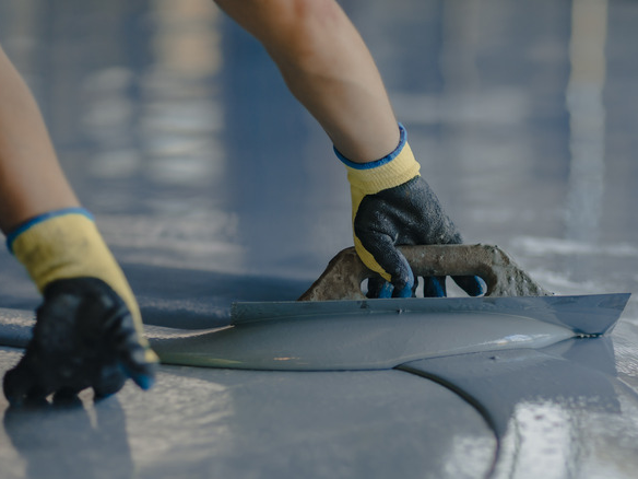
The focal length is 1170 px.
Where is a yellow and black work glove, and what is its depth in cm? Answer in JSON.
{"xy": [78, 313], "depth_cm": 98.1}
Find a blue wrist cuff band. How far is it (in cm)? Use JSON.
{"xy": [42, 220], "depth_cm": 99.8}
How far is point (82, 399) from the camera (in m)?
1.058
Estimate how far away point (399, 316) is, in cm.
122.8
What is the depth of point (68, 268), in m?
0.995
